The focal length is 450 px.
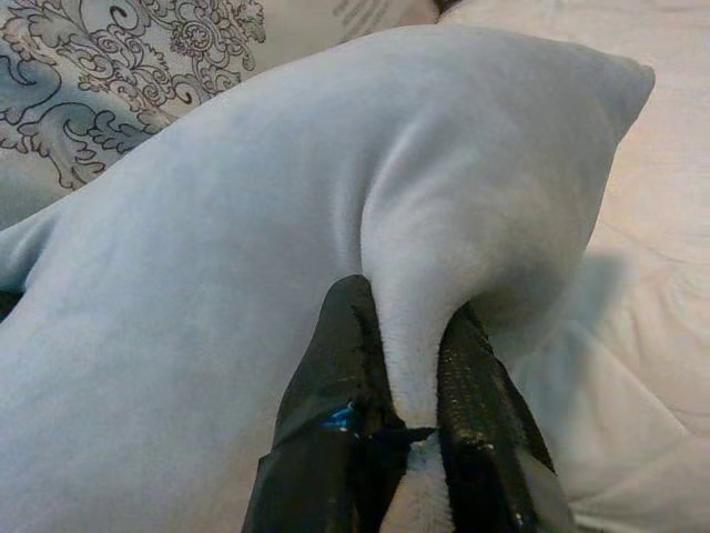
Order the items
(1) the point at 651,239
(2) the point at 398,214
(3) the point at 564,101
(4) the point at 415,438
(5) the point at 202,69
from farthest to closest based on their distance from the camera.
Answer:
(5) the point at 202,69
(1) the point at 651,239
(3) the point at 564,101
(2) the point at 398,214
(4) the point at 415,438

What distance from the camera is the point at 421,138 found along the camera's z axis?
112 mm

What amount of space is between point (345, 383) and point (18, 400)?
7.6 cm

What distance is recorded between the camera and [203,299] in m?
0.104

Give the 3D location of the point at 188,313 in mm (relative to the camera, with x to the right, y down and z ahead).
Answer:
(-38, 12, 102)

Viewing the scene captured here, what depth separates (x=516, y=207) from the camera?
0.342 ft

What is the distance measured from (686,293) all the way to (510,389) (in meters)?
0.336

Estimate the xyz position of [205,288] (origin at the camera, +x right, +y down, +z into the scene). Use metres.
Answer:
(-0.035, 0.006, 0.105)

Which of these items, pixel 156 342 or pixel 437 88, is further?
pixel 437 88

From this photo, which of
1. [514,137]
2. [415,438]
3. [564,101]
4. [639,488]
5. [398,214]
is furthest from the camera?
[639,488]

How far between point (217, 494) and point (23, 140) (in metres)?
0.343

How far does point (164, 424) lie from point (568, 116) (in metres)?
0.150

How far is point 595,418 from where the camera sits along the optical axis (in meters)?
0.294

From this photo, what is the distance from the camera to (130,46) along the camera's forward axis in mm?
398

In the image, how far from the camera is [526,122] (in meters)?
0.129

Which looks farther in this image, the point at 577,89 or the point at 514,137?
the point at 577,89

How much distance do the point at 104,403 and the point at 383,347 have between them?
6.2 cm

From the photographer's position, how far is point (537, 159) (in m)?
0.124

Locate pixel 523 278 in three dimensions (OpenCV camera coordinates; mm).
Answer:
(37, 3, 100)

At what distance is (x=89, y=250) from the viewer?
12.4 centimetres

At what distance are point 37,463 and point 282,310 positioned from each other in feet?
0.177

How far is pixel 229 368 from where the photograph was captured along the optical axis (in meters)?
0.095
